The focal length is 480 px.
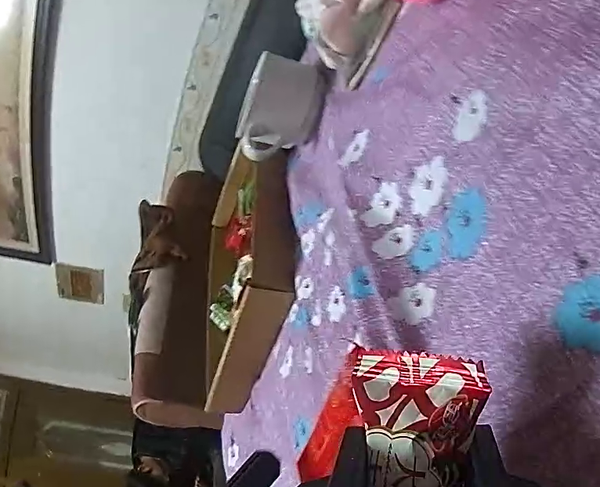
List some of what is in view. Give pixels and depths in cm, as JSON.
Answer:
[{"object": "red-and-white patterned candy packet", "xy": [417, 467], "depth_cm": 10.1}]

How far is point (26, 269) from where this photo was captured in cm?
238.0

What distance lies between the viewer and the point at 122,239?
7.483 feet

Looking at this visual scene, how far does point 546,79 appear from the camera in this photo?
0.437 ft

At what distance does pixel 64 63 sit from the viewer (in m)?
1.592

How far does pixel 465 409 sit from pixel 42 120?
6.807 ft

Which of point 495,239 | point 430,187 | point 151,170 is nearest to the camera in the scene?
point 495,239

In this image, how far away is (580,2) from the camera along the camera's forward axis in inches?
4.79

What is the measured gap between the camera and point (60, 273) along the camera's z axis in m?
2.423

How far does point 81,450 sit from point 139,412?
2067 mm

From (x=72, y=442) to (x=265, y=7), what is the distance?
2972 millimetres

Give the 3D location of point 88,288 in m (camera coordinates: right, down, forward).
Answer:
(-1.199, 0.206, 2.531)

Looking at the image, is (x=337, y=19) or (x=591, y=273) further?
(x=337, y=19)

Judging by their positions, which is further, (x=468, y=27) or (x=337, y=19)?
(x=337, y=19)

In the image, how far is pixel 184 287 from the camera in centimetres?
156.3

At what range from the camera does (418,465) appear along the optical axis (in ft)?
0.332

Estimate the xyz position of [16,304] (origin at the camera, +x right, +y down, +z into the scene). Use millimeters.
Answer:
(-1761, 284, 2583)

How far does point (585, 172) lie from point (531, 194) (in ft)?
0.071
